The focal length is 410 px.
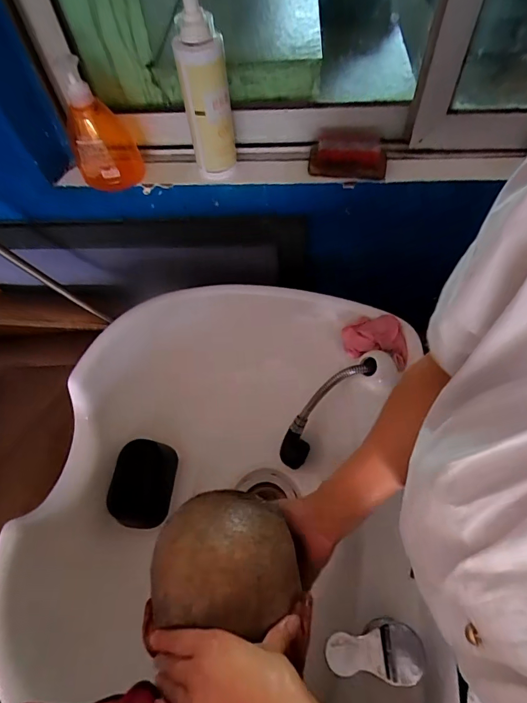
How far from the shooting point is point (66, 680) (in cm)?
46.4

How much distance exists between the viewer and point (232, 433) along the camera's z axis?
2.363 ft

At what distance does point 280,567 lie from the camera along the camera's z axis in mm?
402

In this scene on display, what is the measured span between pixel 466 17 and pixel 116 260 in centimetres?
62.1

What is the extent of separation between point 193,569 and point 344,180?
53.4 cm

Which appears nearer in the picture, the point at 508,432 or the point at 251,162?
the point at 508,432

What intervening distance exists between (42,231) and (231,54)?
424 millimetres

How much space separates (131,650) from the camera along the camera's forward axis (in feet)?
1.720

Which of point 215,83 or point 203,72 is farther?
point 215,83

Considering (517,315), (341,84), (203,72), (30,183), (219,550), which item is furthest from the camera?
(341,84)

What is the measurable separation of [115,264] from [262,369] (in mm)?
338

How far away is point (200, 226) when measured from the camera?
0.689 metres

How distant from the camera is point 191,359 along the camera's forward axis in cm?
68.3

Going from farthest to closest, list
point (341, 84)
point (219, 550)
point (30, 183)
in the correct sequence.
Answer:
1. point (341, 84)
2. point (30, 183)
3. point (219, 550)

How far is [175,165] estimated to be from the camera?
2.182 feet

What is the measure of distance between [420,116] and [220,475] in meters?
0.636

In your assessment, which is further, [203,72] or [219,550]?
[203,72]

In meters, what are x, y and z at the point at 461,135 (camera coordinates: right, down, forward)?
(0.294, -0.320, 0.601)

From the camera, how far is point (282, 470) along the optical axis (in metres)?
0.725

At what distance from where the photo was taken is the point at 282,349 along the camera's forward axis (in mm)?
695

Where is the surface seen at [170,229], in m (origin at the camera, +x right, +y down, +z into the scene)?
(-0.157, -0.206, 0.692)

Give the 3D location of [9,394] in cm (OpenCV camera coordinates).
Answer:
(-44.7, 7.5, 73.2)

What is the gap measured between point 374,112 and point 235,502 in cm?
57.0
